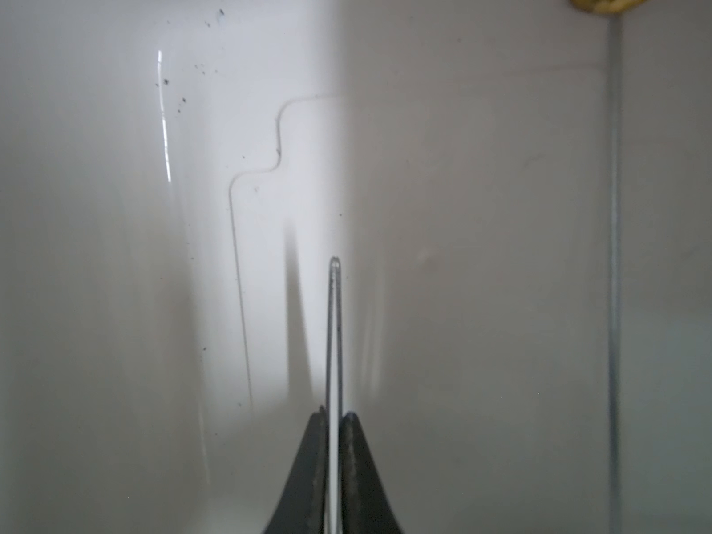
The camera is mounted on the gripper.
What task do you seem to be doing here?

I seem to be moving a thin metal tool around a pale, smooth surface, though the exact task isn't clear.

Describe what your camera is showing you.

A thin, shiny metal tool between two dark gripper fingers points across a pale, smooth surface with small dark specks, with a grey rod and a bit of something yellowish at the right.

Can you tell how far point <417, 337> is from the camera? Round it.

around 0.10 m

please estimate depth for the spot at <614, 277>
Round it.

around 0.09 m

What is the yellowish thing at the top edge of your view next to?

It is next to the upper end of the long grey rod.

